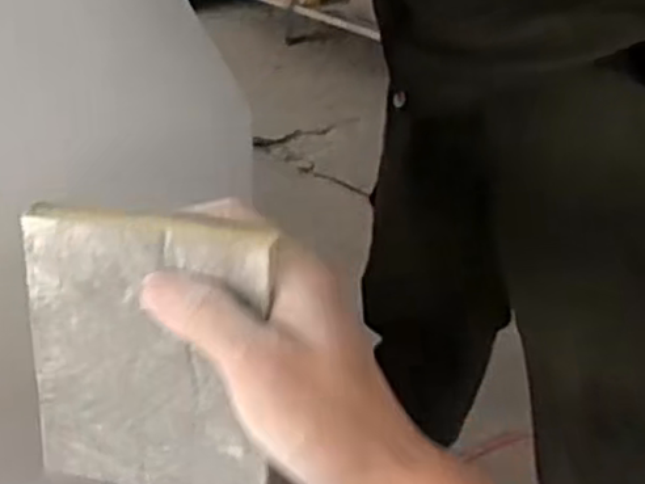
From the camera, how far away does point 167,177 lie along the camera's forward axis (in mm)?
598

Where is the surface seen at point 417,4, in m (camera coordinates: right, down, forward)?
(0.077, -0.195, 0.736)

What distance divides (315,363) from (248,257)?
4.4 cm

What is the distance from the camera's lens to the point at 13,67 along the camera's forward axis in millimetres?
524

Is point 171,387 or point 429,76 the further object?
point 429,76

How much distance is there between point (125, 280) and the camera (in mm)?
329

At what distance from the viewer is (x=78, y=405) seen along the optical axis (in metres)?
0.35

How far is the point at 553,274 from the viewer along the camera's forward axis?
75.6 centimetres

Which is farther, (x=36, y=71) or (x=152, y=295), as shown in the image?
(x=36, y=71)

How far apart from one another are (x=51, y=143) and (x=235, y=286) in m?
0.28

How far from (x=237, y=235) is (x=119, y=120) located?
0.940ft

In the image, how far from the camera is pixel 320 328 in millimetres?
318

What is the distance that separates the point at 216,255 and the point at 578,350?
20.29 inches

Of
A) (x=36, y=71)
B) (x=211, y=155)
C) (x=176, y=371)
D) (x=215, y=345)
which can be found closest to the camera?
(x=215, y=345)

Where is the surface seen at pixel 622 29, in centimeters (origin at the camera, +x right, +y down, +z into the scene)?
(20.4, -14.6, 62.8)

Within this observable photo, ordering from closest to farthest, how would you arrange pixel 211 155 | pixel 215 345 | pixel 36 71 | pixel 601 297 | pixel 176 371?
pixel 215 345
pixel 176 371
pixel 36 71
pixel 211 155
pixel 601 297

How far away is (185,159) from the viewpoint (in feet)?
1.97

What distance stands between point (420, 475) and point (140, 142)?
1.123ft

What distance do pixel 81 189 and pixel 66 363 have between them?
0.24 meters

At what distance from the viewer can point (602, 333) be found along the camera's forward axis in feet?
2.45

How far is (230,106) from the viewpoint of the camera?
0.60 metres

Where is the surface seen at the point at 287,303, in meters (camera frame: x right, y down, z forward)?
(-0.013, 0.022, 0.324)

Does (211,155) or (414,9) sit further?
(414,9)
